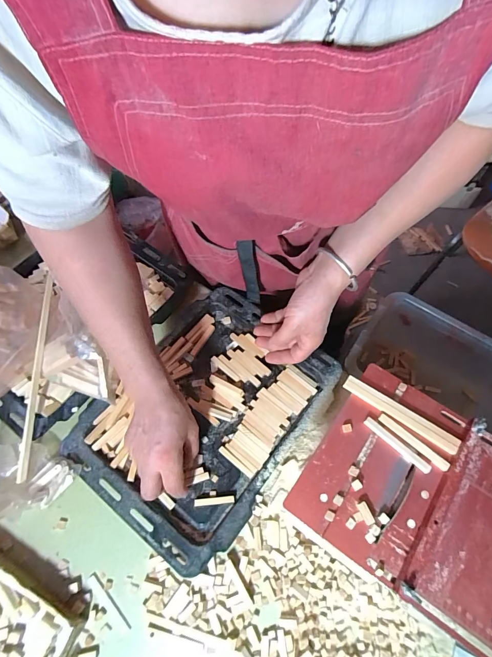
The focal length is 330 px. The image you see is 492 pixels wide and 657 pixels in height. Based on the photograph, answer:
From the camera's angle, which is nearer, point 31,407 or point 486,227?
point 31,407

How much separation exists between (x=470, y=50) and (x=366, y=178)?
0.086 metres

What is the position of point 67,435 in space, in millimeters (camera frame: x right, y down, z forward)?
(-249, 153, 477)

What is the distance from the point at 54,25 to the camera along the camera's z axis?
0.610ft

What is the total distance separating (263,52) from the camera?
0.624ft

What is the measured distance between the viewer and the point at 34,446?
464 millimetres

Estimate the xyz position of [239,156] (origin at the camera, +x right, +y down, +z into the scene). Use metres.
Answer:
(-0.003, -0.118, 0.239)

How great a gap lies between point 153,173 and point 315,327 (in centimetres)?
24.3

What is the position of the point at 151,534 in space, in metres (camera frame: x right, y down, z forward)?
(-0.118, 0.261, 0.410)

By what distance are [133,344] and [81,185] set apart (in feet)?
0.527

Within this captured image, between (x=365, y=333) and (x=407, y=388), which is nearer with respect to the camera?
(x=407, y=388)

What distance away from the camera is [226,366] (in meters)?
0.522

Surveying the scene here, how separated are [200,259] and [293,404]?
26.4cm

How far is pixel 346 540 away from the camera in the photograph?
30.9 cm

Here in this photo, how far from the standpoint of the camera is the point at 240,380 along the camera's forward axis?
1.687 ft

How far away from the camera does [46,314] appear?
1.620 feet

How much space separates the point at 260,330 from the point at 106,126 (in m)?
0.301

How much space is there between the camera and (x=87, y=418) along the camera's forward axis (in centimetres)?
47.9

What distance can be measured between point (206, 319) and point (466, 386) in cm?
51.4

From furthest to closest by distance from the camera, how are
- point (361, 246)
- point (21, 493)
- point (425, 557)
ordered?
point (21, 493), point (361, 246), point (425, 557)

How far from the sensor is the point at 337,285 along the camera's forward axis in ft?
1.268

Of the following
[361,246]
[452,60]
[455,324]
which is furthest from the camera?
[455,324]

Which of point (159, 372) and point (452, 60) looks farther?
point (159, 372)
